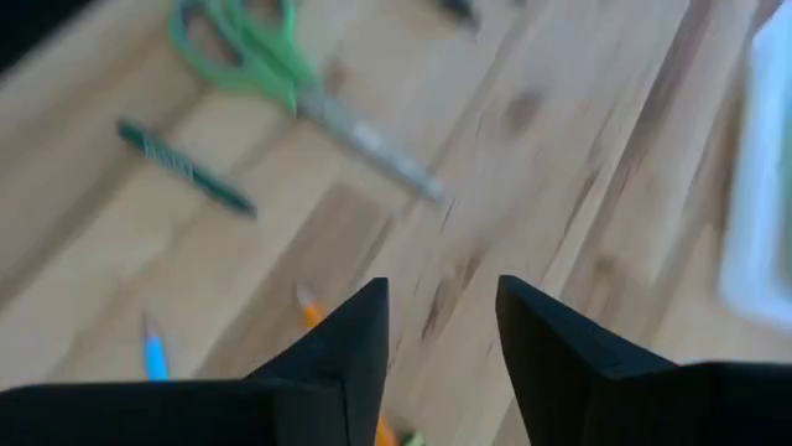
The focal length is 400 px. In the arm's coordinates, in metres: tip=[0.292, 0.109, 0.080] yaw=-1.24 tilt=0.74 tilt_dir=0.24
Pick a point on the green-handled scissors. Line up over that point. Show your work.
Green-handled scissors: at (270, 69)
Where the gripper would land: (409, 333)
Gap right in the image: about -0.080 m
Gap up in the image: about 0.143 m
Image right, in the arm's axes = (cos(yaw), sin(yaw)) = (cos(-1.24), sin(-1.24)) = (0.325, -0.946)
Image up, in the arm's axes = (-sin(yaw), cos(yaw)) = (0.946, 0.325)
Move = gap right * image right + gap up * image up = -0.080 * (0.325, -0.946) + 0.143 * (0.946, 0.325) = (0.109, 0.122) m
Target = tip + move = (0.292, 0.109) + (0.109, 0.122) = (0.401, 0.231) m
Distance to move = sqrt(0.109^2 + 0.122^2) = 0.164 m
Lined up already (within 0.02 m)? 0.164 >= 0.02, so no
